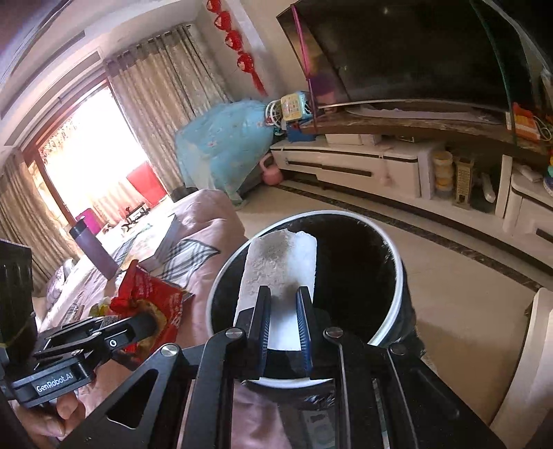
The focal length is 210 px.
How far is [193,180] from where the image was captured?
1737 mm

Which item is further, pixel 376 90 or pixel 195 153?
pixel 195 153

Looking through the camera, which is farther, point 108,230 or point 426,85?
point 108,230

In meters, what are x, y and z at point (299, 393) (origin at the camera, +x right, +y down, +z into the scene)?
(0.013, 0.104, 0.114)

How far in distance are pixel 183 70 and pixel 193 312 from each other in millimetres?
2236

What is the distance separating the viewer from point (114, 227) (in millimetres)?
2144

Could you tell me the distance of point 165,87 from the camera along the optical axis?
4.646 feet

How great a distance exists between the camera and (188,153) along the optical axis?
1.567 m

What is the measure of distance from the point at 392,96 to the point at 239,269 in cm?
97.9

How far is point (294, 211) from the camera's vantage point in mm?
1179

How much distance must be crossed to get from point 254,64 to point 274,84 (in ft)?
0.815

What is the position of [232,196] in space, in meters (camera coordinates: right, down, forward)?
(-0.326, -0.290, 1.448)

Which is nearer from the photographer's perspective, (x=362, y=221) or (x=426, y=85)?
(x=362, y=221)

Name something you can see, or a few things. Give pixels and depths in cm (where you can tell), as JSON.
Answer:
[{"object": "white tissue", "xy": [280, 262], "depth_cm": 13.8}, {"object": "purple bottle", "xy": [93, 249]}, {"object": "wrapper", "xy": [149, 294]}]

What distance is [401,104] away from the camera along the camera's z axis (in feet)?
2.022

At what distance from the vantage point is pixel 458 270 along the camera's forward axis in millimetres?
491

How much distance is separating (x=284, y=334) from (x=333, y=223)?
0.143 meters

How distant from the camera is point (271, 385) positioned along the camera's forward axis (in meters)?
0.116
